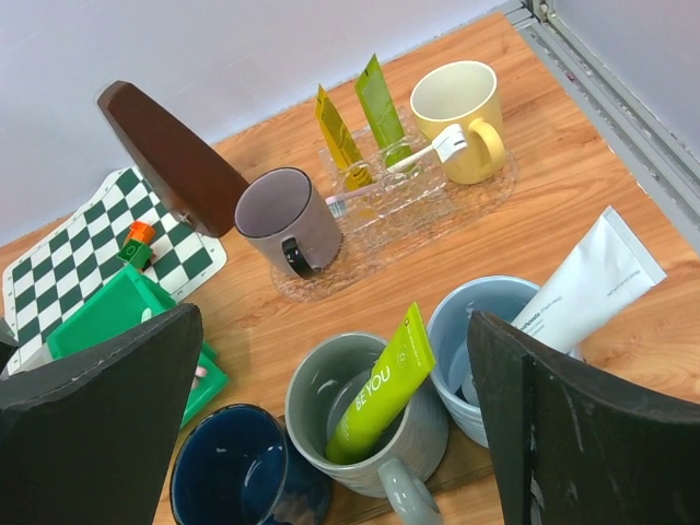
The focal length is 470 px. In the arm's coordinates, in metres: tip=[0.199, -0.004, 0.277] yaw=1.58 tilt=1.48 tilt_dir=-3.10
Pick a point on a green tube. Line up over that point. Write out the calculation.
Green tube: pixel (405, 363)
Spot straight below the gripper: (470, 467)
Error right in the picture ≈ -0.011 m
Error up in the picture ≈ 0.034 m
Picture right, in the arm's axes = (cos(yaw), sin(yaw)) = (cos(1.58), sin(1.58)) = (-0.009, 1.000)
Picture up, in the arm's axes = (-sin(yaw), cos(yaw)) = (-1.000, -0.009)
Move = error right × picture right + error up × picture up = -0.011 × (-0.009, 1.000) + 0.034 × (-1.000, -0.009) = (-0.034, -0.011) m
Goal = tip + move = (0.199, -0.004) + (-0.034, -0.011) = (0.165, -0.015) m
Distance to move = √((-0.034)² + (-0.011)²) = 0.036 m
Lined up to begin with (within 0.02 m)? 0.036 ≥ 0.02, so no
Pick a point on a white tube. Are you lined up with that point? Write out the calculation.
White tube: pixel (608, 272)
Spot straight below the gripper: (470, 467)
Error right in the picture ≈ 0.103 m
Error up in the picture ≈ 0.057 m
Picture right, in the arm's axes = (cos(yaw), sin(yaw)) = (cos(1.58), sin(1.58)) = (-0.009, 1.000)
Picture up, in the arm's axes = (-sin(yaw), cos(yaw)) = (-1.000, -0.009)
Move = error right × picture right + error up × picture up = 0.103 × (-0.009, 1.000) + 0.057 × (-1.000, -0.009) = (-0.058, 0.102) m
Goal = tip + move = (0.199, -0.004) + (-0.058, 0.102) = (0.141, 0.098) m
Distance to move = √((-0.058)² + 0.102²) = 0.117 m
Lined up (within 0.02 m)? 0.117 ≥ 0.02, so no
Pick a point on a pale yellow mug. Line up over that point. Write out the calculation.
Pale yellow mug: pixel (453, 97)
Spot straight below the gripper: (470, 467)
Error right in the picture ≈ 0.041 m (measured in the arm's xy plane; from this camera angle, the point appears left of the landing spot)
Error up in the picture ≈ 0.329 m
Picture right, in the arm's axes = (cos(yaw), sin(yaw)) = (cos(1.58), sin(1.58)) = (-0.009, 1.000)
Picture up, in the arm's axes = (-sin(yaw), cos(yaw)) = (-1.000, -0.009)
Move = error right × picture right + error up × picture up = 0.041 × (-0.009, 1.000) + 0.329 × (-1.000, -0.009) = (-0.329, 0.038) m
Goal = tip + move = (0.199, -0.004) + (-0.329, 0.038) = (-0.130, 0.034) m
Distance to move = √((-0.329)² + 0.038²) = 0.331 m
Lined up to begin with (within 0.02 m)? 0.331 ≥ 0.02, so no
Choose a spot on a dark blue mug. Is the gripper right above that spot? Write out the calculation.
Dark blue mug: pixel (244, 478)
Spot straight below the gripper: (470, 467)
Error right in the picture ≈ -0.168 m
Error up in the picture ≈ -0.004 m
Picture right, in the arm's axes = (cos(yaw), sin(yaw)) = (cos(1.58), sin(1.58)) = (-0.009, 1.000)
Picture up, in the arm's axes = (-sin(yaw), cos(yaw)) = (-1.000, -0.009)
Move = error right × picture right + error up × picture up = -0.168 × (-0.009, 1.000) + (-0.004) × (-1.000, -0.009) = (0.006, -0.168) m
Goal = tip + move = (0.199, -0.004) + (0.006, -0.168) = (0.205, -0.172) m
Distance to move = √(0.006² + (-0.168)²) = 0.168 m
Lined up (within 0.02 m)? 0.168 ≥ 0.02, so no
